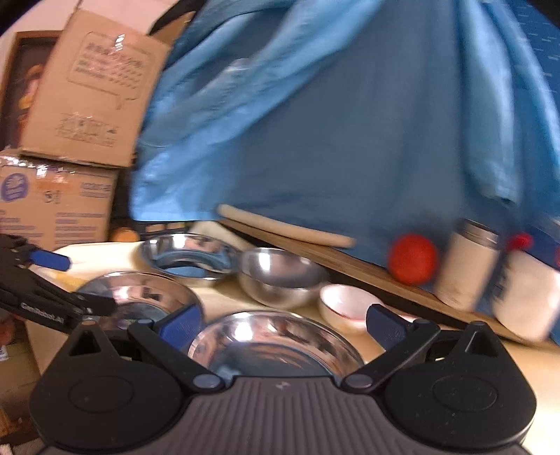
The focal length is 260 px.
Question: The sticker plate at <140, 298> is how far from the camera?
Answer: 28.1 centimeters

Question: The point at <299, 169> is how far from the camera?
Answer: 43.1 centimeters

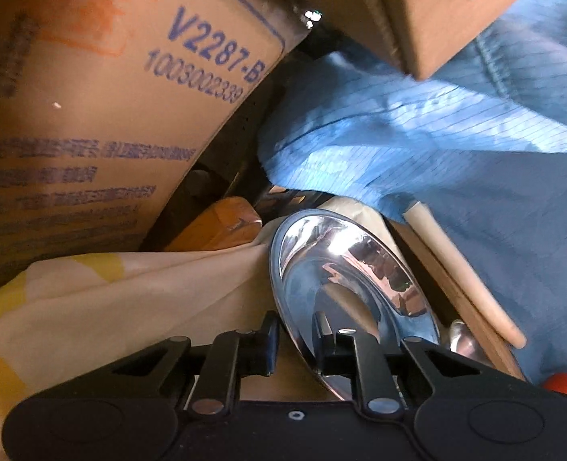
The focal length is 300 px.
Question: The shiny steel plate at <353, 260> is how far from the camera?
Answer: 23.6 centimeters

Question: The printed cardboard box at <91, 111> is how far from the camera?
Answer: 6.4 centimeters

